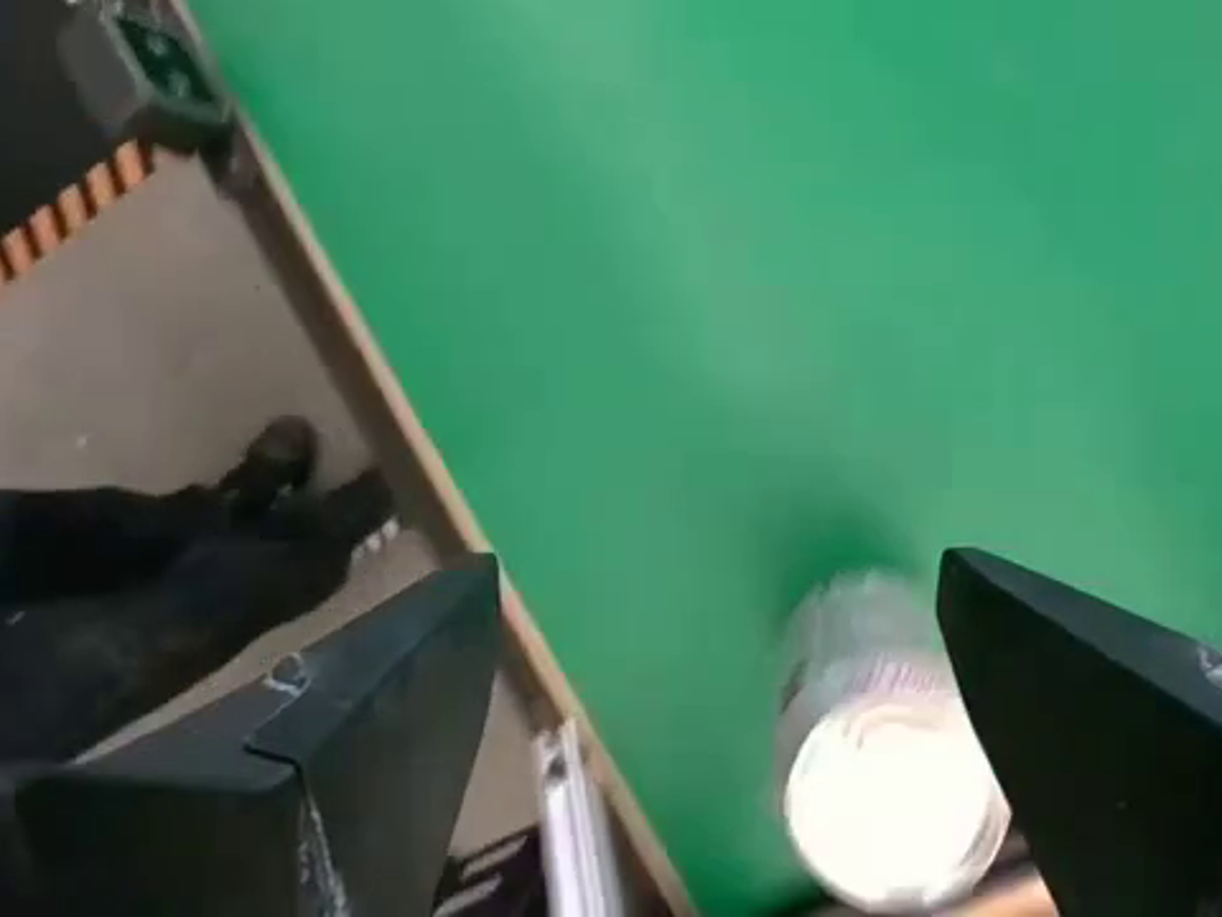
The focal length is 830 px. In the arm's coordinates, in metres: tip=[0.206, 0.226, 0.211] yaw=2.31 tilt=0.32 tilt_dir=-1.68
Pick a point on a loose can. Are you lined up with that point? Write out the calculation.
Loose can: pixel (887, 750)
Spot straight below the gripper: (813, 437)
Offset right in the picture ≈ 0.026 m
Offset up in the picture ≈ -0.071 m
Picture right, in the arm's axes = (cos(yaw), sin(yaw)) = (cos(2.31), sin(2.31)) = (-0.674, 0.739)
Picture up, in the arm's axes = (-sin(yaw), cos(yaw)) = (-0.739, -0.674)
Move = offset right × picture right + offset up × picture up = 0.026 × (-0.674, 0.739) + (-0.071) × (-0.739, -0.674) = (0.035, 0.067) m
New position = tip + move = (0.206, 0.226) + (0.035, 0.067) = (0.241, 0.293) m
Distance to move = √(0.035² + 0.067²) = 0.076 m
Lined up (within 0.02 m)? 0.076 ≥ 0.02, so no
